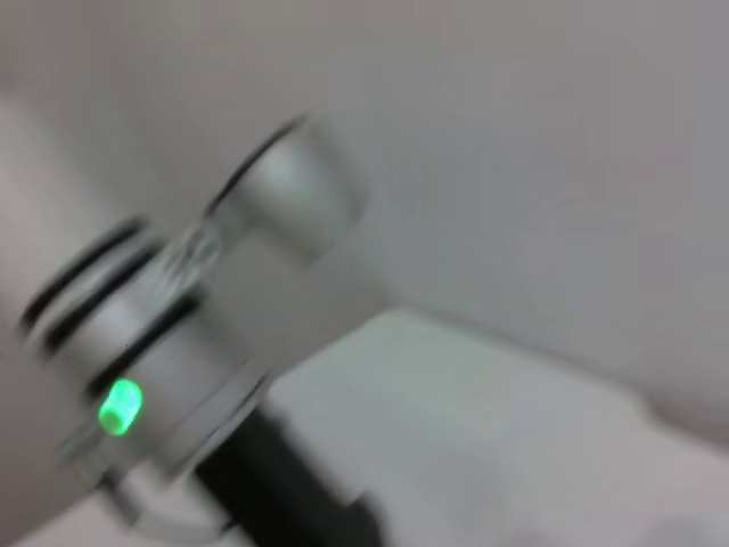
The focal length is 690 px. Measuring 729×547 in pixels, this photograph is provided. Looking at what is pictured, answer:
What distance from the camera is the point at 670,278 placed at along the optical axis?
1.754ft

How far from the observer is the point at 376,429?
67.5cm

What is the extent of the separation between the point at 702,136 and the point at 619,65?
0.256 feet

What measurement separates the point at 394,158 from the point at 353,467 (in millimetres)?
330

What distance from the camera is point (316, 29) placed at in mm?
758

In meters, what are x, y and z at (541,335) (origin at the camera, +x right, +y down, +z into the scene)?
(0.172, 0.061, 0.701)

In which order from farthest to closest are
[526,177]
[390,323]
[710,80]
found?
[390,323] > [526,177] > [710,80]

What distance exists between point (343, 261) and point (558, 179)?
422mm

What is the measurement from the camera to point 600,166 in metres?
0.546

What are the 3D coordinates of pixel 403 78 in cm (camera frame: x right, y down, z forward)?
(3.1, -19.6, 68.7)

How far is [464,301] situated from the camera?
0.783m

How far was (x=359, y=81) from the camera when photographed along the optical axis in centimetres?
74.2

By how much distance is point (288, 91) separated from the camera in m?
0.855

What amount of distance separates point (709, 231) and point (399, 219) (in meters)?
0.377

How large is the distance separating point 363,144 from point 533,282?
254 millimetres

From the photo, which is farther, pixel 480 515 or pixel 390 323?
pixel 390 323

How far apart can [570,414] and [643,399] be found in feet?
0.206

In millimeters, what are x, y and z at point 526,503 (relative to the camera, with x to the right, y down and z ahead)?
(117, 173, 526)

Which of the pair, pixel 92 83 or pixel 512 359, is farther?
pixel 92 83

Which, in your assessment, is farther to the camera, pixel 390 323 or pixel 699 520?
pixel 390 323

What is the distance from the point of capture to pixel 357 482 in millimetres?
610

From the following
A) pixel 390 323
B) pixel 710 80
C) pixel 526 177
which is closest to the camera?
pixel 710 80

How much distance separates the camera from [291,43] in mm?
805
